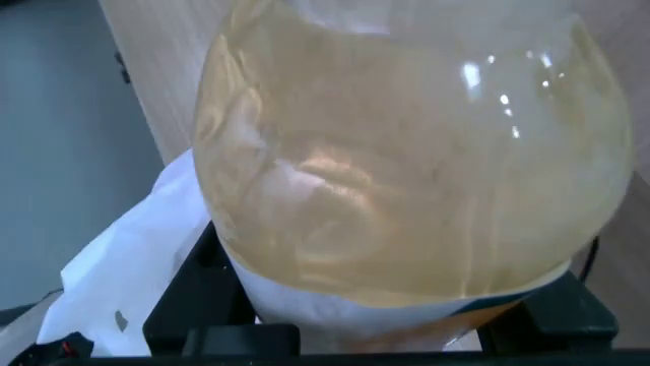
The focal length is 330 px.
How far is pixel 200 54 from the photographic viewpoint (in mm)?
350

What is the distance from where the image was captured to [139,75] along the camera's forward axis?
0.34 meters

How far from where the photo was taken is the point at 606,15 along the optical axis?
238 millimetres

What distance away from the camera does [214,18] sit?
374 mm

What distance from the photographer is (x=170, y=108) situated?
32.3 cm
